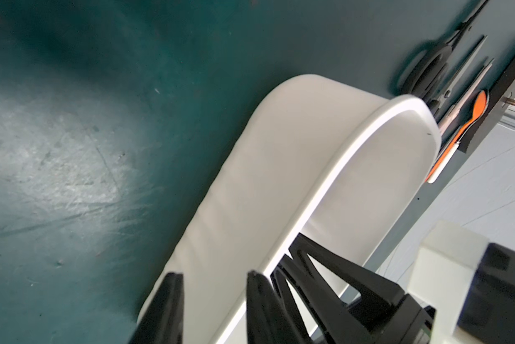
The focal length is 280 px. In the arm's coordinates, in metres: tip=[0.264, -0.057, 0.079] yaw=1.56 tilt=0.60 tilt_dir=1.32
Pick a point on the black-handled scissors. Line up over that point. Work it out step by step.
Black-handled scissors: pixel (421, 83)
Spot straight below the gripper: (141, 170)
Error right in the image ≈ 0.283 m
Error up in the image ≈ -0.024 m, ignoring height (the point only appears above the landing spot because of the viewpoint)
Image right, in the arm's axes = (cos(yaw), sin(yaw)) = (cos(1.56), sin(1.56)) = (0.011, 1.000)
Image up, in the arm's axes = (-sin(yaw), cos(yaw)) = (-1.000, 0.011)
Move = error right × image right + error up × image up = 0.283 × (0.011, 1.000) + (-0.024) × (-1.000, 0.011) = (0.027, 0.283) m
Goal = tip + move = (0.264, -0.057) + (0.027, 0.283) = (0.291, 0.226) m
Length of the move = √(0.027² + 0.283²) = 0.284 m
Lined up to begin with (within 0.02 m)? 0.284 ≥ 0.02, so no
